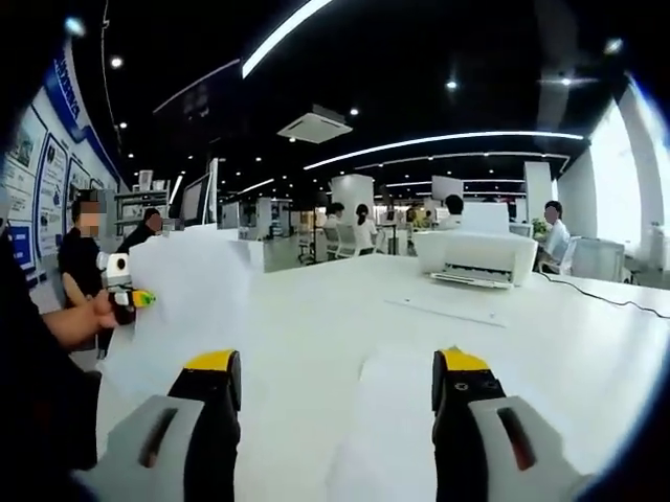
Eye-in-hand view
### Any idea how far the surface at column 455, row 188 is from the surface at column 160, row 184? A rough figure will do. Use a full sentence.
Between the surface at column 455, row 188 and the surface at column 160, row 184, the distance is 547 cm.

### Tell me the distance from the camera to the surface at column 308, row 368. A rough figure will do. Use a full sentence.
From where the picture was taken, the surface at column 308, row 368 is about 25 cm away.

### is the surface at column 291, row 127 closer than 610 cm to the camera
yes

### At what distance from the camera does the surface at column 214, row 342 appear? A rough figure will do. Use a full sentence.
The range from the camera to the surface at column 214, row 342 is 29 cm.

